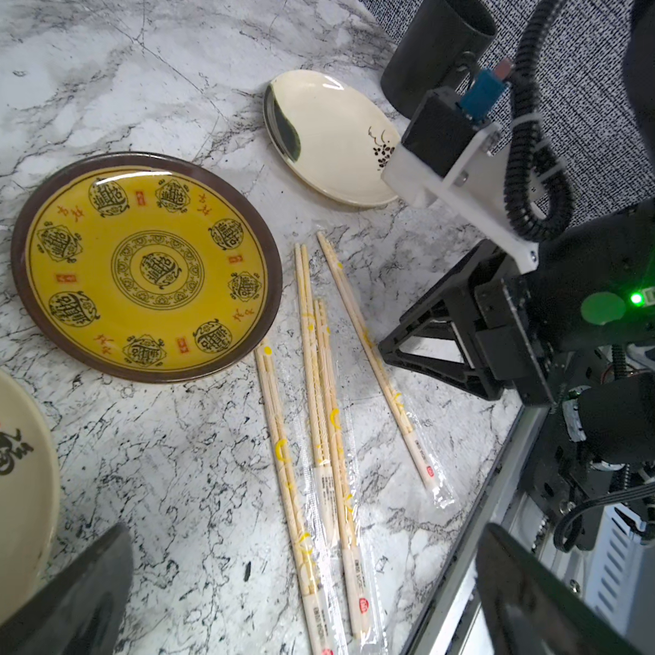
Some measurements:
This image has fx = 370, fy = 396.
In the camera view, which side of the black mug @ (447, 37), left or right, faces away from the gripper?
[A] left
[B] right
[B] right
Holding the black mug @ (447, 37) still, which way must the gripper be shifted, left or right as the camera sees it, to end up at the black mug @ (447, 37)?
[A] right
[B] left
[A] right
